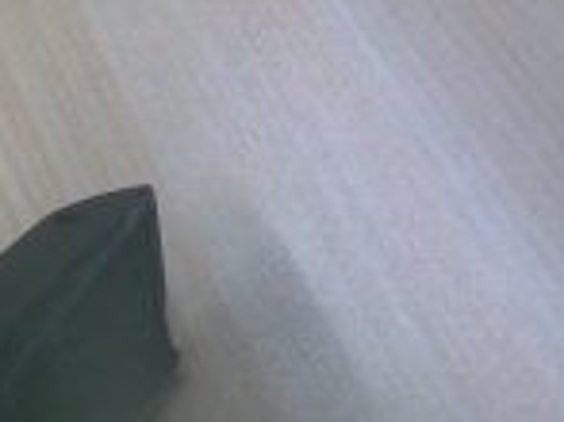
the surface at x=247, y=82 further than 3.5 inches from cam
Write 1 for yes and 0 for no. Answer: 1
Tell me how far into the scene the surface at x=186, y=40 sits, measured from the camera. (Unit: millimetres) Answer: 129 millimetres.
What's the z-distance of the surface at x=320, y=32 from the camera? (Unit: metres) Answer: 0.125 metres.
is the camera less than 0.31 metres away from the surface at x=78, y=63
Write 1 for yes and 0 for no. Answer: 1
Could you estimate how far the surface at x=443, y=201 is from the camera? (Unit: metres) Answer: 0.109 metres.
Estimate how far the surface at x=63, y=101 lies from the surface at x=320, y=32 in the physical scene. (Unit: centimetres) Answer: 3.8 centimetres.
